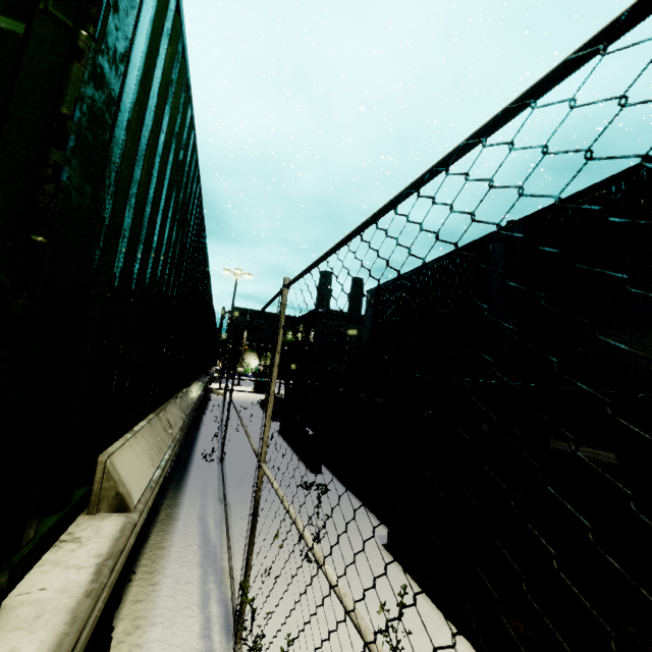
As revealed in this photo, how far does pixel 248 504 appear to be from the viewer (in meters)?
5.51

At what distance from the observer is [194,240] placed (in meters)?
3.89

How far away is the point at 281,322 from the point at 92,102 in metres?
2.17

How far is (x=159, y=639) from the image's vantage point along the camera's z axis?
252cm

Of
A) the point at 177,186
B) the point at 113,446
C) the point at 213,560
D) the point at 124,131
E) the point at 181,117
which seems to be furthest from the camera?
the point at 213,560

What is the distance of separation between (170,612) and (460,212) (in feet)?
12.4

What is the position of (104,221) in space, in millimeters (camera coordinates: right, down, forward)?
(-832, -392, 1224)

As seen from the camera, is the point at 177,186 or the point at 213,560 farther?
the point at 213,560

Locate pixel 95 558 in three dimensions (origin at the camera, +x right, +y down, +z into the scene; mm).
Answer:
(-827, 834, 1168)

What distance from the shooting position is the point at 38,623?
2.87 ft

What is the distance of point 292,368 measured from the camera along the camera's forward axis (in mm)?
18328

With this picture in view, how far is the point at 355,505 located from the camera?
599 centimetres

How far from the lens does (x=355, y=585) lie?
12.2ft

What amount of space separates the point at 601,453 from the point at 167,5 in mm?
7129

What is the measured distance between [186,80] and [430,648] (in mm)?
4994

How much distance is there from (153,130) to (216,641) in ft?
12.2

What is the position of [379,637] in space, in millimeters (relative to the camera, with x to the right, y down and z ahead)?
(493, 2868, 3004)

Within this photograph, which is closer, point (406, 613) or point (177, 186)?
point (177, 186)

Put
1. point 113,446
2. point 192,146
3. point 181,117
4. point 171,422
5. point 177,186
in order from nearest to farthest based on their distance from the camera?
point 113,446 < point 181,117 < point 177,186 < point 192,146 < point 171,422

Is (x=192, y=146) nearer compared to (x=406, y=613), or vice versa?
(x=192, y=146)

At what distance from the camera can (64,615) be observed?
909 millimetres

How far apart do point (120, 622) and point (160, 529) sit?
1.58m

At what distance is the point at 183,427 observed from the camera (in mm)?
3521
